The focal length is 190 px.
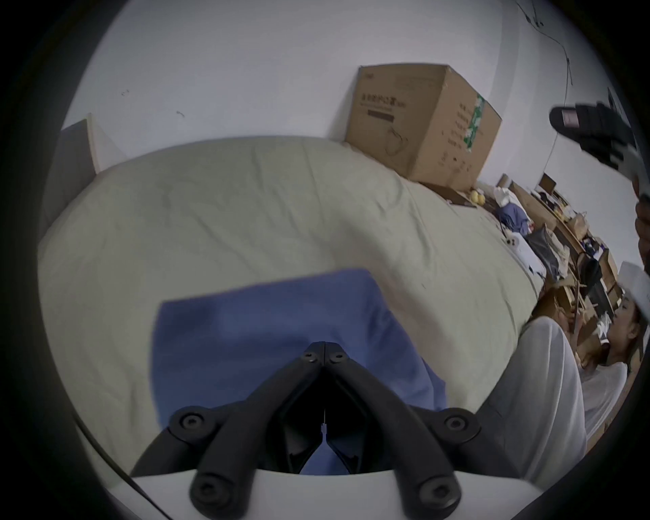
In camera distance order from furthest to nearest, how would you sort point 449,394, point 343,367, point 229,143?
point 229,143 → point 449,394 → point 343,367

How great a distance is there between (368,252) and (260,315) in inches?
7.30

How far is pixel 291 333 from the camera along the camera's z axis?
0.174 meters

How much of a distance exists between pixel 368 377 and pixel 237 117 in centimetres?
110.7

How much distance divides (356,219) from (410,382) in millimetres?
284

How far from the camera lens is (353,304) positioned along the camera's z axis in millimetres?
209

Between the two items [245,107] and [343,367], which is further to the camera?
[245,107]

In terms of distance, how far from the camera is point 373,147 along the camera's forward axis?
0.796 meters

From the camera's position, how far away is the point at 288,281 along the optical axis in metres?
0.217

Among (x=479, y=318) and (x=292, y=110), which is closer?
(x=479, y=318)

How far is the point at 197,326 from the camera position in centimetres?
15.8

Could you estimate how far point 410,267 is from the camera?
287mm

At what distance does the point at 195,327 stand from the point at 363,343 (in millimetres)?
172

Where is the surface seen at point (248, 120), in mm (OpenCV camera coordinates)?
(-391, -716, 753)

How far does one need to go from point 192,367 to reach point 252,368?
0.058 m

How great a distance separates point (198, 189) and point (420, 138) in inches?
28.12

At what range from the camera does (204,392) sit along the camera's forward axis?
117mm

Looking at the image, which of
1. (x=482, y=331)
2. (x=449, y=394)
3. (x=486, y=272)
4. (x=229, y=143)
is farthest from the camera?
(x=229, y=143)

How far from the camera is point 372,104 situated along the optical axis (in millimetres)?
713

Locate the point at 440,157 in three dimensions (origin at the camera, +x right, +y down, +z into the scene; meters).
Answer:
(0.458, -0.411, 0.606)

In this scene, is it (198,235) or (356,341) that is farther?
(198,235)

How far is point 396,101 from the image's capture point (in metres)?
0.582

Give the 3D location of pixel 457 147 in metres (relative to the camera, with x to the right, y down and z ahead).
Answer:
(0.551, -0.472, 0.585)
